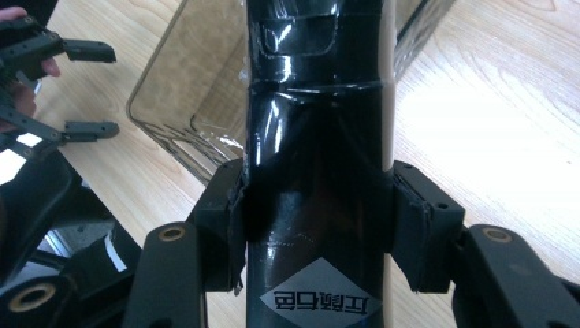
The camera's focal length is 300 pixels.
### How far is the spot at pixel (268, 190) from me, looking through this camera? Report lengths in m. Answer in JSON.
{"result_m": 0.079}

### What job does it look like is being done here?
A gripper seems to be picking up or placing a black bottle beside a see-through basket.

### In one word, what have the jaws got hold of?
Bottle

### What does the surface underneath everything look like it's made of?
It looks like pale wood or a wood-grain laminate.

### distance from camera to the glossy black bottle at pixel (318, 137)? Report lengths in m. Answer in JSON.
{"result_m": 0.073}

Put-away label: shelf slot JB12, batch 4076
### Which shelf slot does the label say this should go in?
Shelf slot JB12

